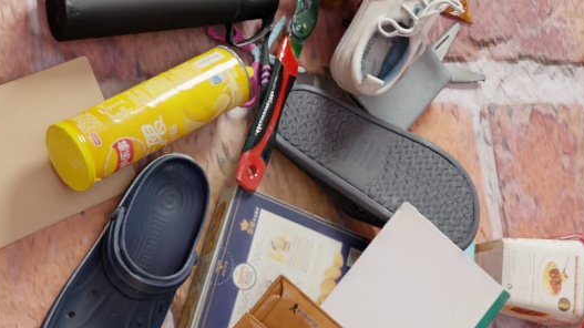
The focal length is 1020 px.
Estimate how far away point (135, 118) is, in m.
0.990
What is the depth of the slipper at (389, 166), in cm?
113.9
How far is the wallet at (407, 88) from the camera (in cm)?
119.4
